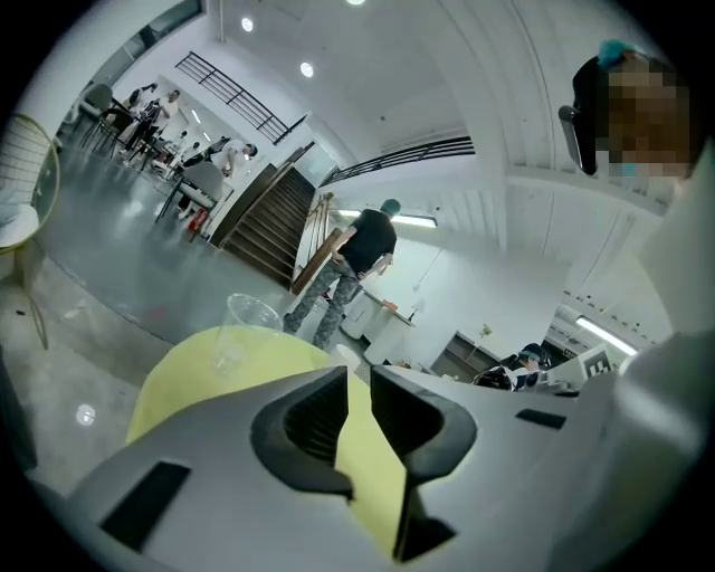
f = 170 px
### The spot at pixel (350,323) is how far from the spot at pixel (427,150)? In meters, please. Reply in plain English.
Between the spot at pixel (427,150) and the spot at pixel (350,323), the distance is 3.29 m.

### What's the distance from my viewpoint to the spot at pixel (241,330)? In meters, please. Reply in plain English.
In this image, the depth of the spot at pixel (241,330) is roughly 0.20 m.

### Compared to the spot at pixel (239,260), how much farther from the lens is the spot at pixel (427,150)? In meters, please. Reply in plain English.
Compared with the spot at pixel (239,260), the spot at pixel (427,150) is farther from the lens by 0.40 m.

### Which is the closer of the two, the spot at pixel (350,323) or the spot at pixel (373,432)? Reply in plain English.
Of the spot at pixel (350,323) and the spot at pixel (373,432), nearest the camera position is the spot at pixel (373,432).

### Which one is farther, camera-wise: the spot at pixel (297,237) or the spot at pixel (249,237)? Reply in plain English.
From the camera's viewpoint, the farther of the spot at pixel (297,237) and the spot at pixel (249,237) is the spot at pixel (297,237).

